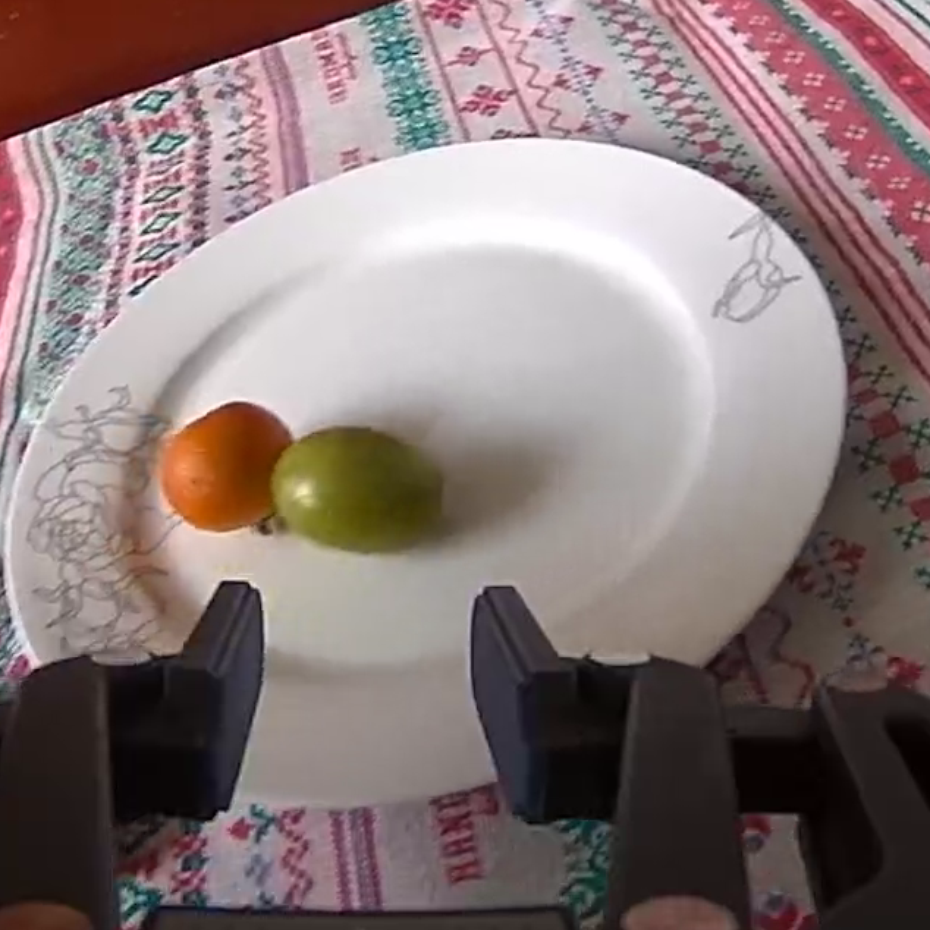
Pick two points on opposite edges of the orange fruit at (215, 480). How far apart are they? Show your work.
True span ≈ 3.1 cm
Opposite edges: (202, 529), (238, 401)
Apparent span = √((238 − 202)² + (529 − 401)²) = 133 px
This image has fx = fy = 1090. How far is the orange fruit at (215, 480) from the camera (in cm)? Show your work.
Depth = focal length × true span / apparent span = 1090 × 3.1 / 133 = 25.4 cm
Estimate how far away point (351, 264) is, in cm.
31.5
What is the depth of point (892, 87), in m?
0.30
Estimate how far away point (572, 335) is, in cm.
26.6
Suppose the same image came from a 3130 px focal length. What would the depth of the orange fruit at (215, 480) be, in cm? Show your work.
Depth = focal length × true span / apparent span = 3130 × 3.1 / 133 = 73.0 cm
